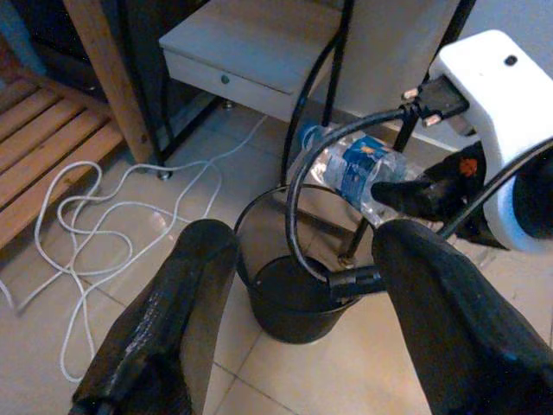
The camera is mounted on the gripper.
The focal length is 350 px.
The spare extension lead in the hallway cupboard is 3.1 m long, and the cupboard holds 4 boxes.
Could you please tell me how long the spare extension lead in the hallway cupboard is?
3.1 m
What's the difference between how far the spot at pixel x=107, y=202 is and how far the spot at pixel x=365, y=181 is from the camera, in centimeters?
Estimated 61.5 cm.
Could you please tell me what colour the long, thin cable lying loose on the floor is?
The cable on the floor is white.
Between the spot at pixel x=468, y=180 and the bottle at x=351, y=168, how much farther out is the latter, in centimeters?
11.0 cm, approximately.
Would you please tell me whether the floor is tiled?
Yes, it is.
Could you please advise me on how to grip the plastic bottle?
Please grip it gently around the middle so that its thin sides aren't crushed.
